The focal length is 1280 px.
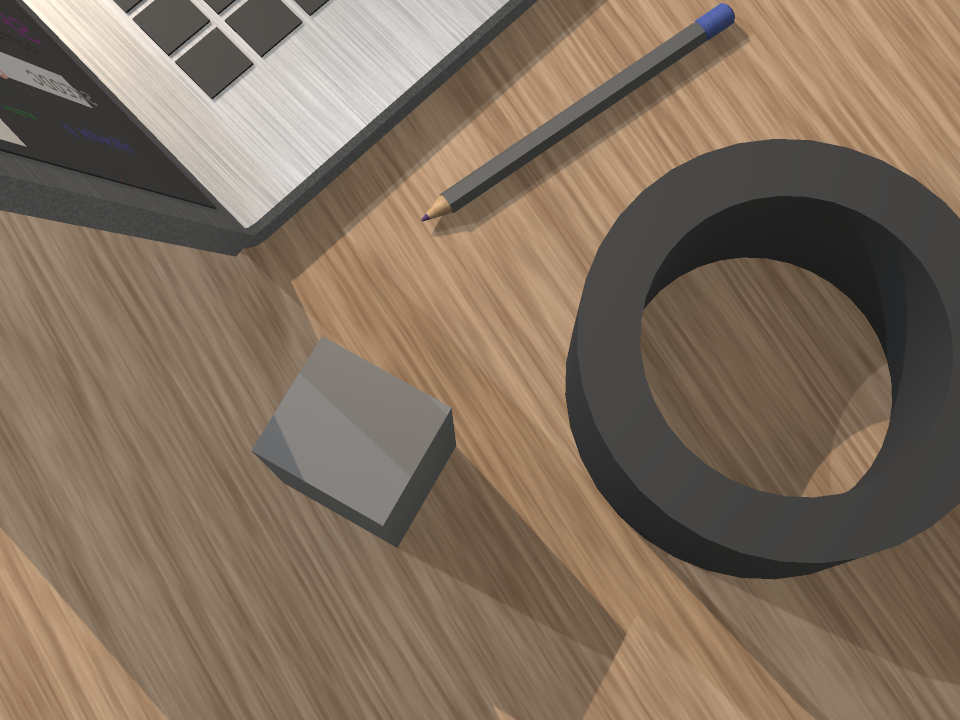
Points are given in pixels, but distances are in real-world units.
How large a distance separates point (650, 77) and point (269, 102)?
0.365 feet

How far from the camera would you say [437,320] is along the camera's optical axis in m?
0.362

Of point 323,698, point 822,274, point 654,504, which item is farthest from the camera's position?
point 822,274

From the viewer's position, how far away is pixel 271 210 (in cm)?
35.7

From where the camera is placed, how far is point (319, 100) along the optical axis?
0.365 m

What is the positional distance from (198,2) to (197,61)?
1.9cm

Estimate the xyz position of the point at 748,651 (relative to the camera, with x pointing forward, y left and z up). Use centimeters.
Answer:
(34.0, -7.1, -7.8)

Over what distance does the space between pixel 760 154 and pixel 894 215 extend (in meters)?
0.036

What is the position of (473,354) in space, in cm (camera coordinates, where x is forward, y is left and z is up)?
(36.0, 0.2, 0.2)

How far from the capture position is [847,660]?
33.9cm

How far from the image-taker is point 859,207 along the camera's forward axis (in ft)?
1.047

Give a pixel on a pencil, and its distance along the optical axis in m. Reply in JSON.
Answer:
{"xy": [582, 111], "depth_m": 0.371}

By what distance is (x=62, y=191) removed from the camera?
0.265 meters

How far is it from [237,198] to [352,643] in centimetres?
12.7

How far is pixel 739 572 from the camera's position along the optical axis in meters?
0.334

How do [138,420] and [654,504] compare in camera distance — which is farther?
[138,420]

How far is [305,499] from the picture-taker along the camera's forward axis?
35.0 cm
